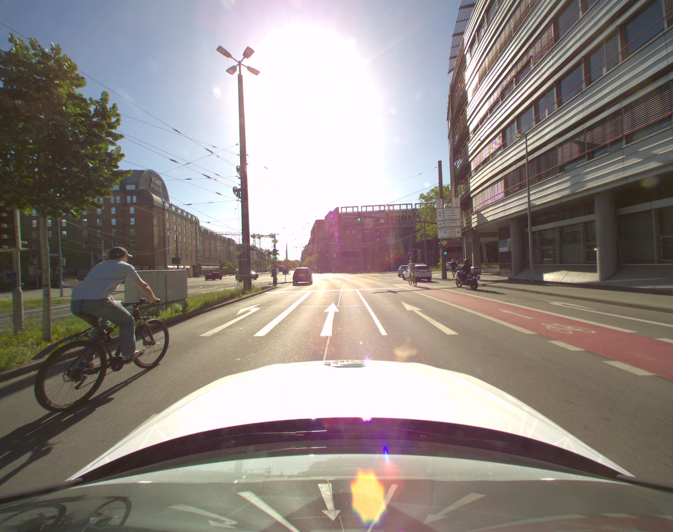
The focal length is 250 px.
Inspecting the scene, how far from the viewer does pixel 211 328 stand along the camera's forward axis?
638cm

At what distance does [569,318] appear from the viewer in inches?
260

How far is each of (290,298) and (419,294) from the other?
628cm

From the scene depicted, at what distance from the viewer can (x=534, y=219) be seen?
54.6 feet

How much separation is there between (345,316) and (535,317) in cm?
523

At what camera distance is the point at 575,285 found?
12430 millimetres

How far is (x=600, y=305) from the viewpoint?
8.29 meters

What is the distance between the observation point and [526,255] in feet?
57.2

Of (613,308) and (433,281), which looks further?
(433,281)

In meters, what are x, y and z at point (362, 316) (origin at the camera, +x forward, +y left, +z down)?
(7.51, -0.64, 1.53)

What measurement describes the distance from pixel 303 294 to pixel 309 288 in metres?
3.32

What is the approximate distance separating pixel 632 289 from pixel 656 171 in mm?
4477

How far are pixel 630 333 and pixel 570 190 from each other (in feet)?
33.3

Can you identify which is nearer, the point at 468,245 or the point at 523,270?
the point at 523,270

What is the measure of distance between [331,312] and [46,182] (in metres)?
7.38

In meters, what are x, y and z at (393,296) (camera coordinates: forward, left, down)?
(11.95, -2.48, 1.50)

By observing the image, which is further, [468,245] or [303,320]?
[468,245]

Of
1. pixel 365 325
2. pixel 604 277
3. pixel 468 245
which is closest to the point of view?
pixel 365 325

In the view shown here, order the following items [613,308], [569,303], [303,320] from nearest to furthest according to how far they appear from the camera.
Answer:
1. [303,320]
2. [613,308]
3. [569,303]

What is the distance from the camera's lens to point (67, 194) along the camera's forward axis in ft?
16.8

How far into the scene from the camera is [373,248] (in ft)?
255

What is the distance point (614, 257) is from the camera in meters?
11.2

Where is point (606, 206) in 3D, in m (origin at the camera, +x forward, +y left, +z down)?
(11.29, -11.88, -2.58)
